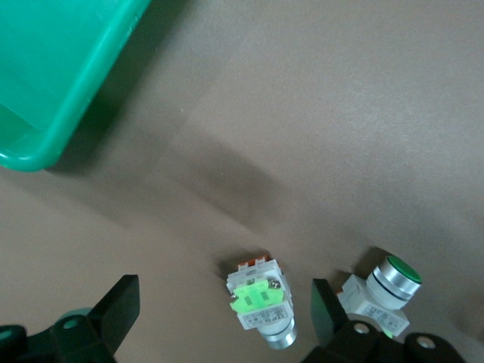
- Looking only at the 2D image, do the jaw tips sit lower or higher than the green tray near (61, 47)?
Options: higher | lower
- lower
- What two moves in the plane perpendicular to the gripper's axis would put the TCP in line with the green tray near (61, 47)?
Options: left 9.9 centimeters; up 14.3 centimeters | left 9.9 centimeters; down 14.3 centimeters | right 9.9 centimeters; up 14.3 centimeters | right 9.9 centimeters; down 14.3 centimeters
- left 9.9 centimeters; up 14.3 centimeters
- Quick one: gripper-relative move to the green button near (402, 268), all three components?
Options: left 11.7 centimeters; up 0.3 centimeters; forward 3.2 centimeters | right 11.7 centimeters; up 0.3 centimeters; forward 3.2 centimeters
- right 11.7 centimeters; up 0.3 centimeters; forward 3.2 centimeters
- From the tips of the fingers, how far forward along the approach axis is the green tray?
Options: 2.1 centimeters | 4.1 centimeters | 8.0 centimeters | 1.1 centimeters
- 2.1 centimeters
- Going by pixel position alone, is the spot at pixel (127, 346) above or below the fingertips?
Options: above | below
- below
